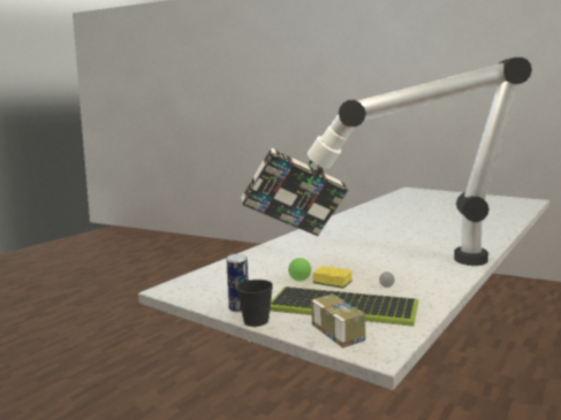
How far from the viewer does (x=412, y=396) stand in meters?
2.448

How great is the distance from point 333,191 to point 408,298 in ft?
1.447

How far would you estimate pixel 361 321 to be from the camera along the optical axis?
3.438 ft

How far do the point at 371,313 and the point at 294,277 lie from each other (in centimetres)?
30.1

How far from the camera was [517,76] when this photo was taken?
4.360ft

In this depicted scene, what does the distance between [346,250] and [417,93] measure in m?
0.592

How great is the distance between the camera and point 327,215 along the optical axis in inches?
61.74

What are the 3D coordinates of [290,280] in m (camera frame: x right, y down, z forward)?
(0.033, 0.201, 1.428)

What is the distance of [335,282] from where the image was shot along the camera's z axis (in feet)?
4.438

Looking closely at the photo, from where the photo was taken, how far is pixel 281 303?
123.4 centimetres

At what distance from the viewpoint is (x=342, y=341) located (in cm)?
103.4

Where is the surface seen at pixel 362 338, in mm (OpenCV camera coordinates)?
(176, 274, 1058)

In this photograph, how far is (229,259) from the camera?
1.211 m

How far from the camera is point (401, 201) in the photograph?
237.0 centimetres

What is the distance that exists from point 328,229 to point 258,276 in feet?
1.791

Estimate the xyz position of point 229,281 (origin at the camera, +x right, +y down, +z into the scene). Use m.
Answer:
(-0.120, 0.172, 1.220)
